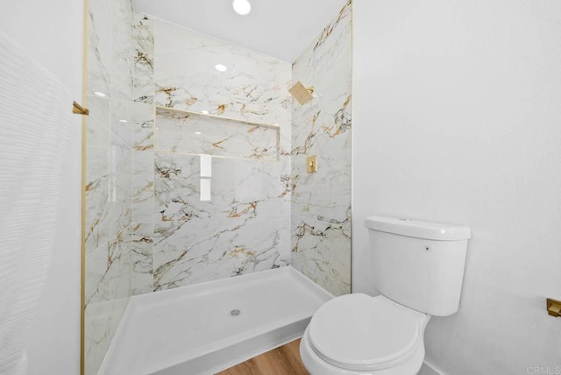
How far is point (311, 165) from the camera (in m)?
1.673
